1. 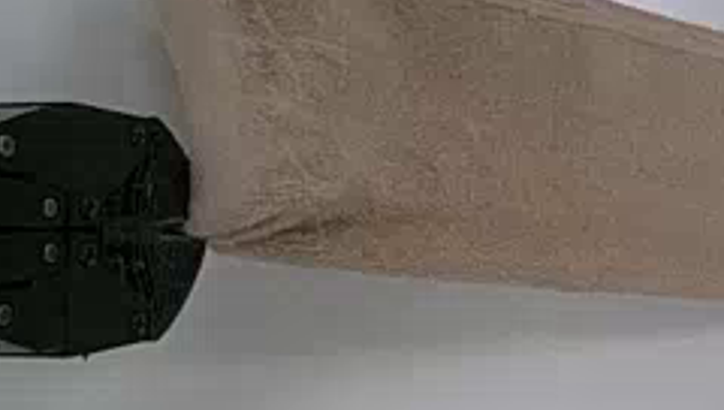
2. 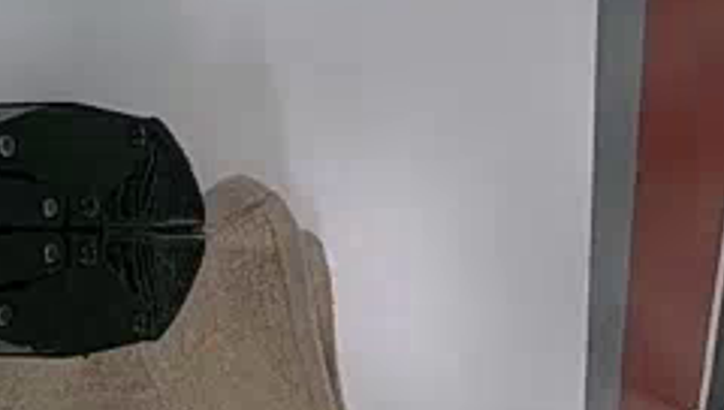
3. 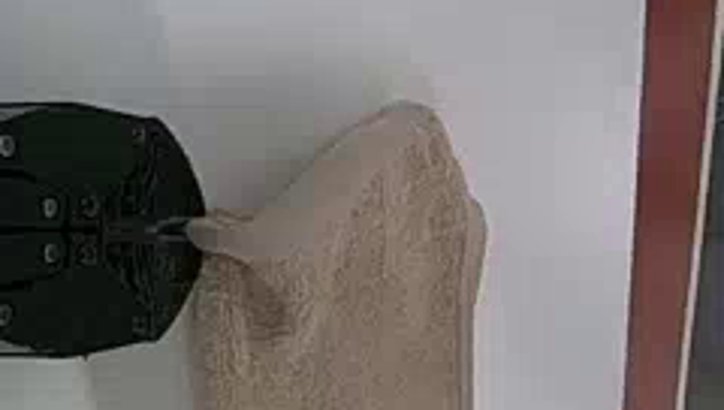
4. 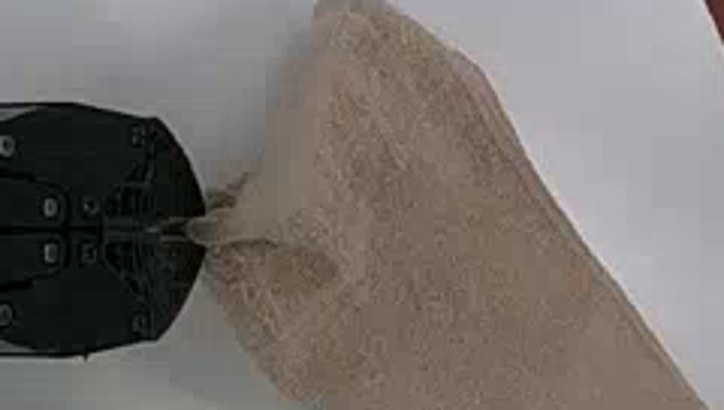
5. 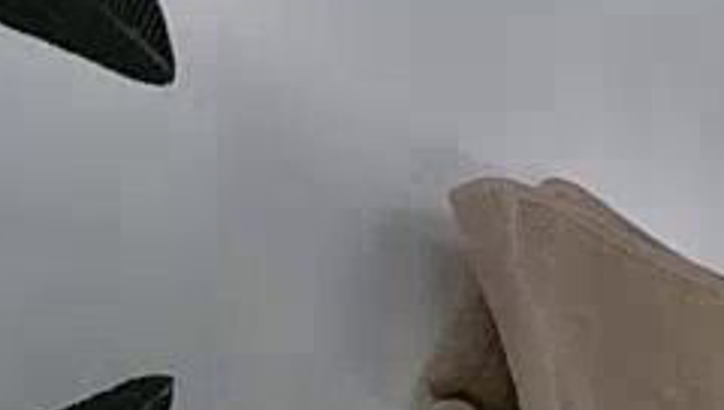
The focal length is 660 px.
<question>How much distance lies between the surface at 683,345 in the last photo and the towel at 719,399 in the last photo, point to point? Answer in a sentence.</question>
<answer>The real-world distance between the surface at 683,345 in the last photo and the towel at 719,399 in the last photo is approximately 3.8 centimetres.</answer>
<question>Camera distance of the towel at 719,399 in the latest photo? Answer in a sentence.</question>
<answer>The z-distance from the camera to the towel at 719,399 in the latest photo is 32.8 centimetres.</answer>
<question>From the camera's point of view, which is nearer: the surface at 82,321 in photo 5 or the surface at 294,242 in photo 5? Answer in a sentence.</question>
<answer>Of the surface at 82,321 in photo 5 and the surface at 294,242 in photo 5, nearest the camera position is the surface at 82,321 in photo 5.</answer>
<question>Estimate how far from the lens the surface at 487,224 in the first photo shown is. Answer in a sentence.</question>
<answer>The camera is separated from the surface at 487,224 in the first photo shown by 29.5 centimetres.</answer>
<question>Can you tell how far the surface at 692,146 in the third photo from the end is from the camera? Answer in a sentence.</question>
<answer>The camera's distance to the surface at 692,146 in the third photo from the end comes out to 262.0 centimetres.</answer>
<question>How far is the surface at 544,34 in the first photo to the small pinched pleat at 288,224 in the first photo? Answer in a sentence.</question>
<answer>A straight line from the surface at 544,34 in the first photo to the small pinched pleat at 288,224 in the first photo would be 16.5 centimetres long.</answer>
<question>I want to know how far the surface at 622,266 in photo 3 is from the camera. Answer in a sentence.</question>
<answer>The distance from the camera to the surface at 622,266 in photo 3 is 49.4 centimetres.</answer>
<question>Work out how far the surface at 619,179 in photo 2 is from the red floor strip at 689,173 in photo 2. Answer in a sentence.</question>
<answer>The distance of the surface at 619,179 in photo 2 from the red floor strip at 689,173 in photo 2 is about 54.7 centimetres.</answer>
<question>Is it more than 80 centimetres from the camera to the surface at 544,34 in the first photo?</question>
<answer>No</answer>
